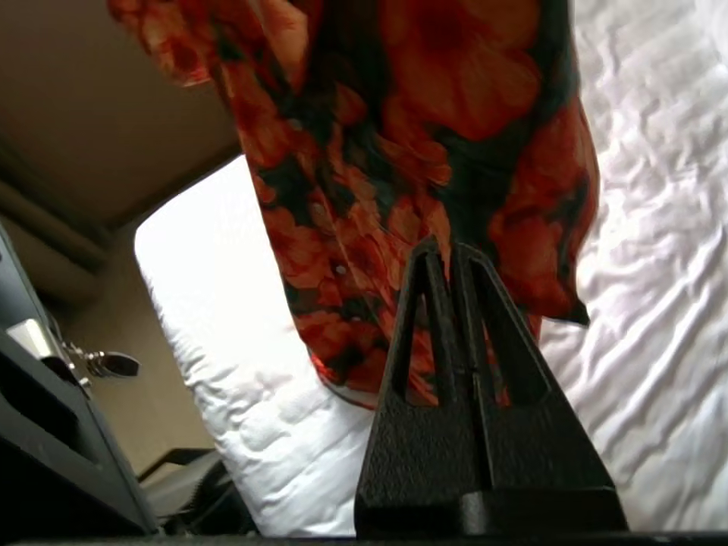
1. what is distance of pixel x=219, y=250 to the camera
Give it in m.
0.883 meters
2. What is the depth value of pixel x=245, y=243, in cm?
87.4 centimeters
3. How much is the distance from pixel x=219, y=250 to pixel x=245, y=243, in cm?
4.9 centimeters
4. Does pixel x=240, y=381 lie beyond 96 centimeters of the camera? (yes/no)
no
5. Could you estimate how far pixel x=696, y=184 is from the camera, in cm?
73.6 centimeters
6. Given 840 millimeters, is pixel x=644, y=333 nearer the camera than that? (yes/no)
yes
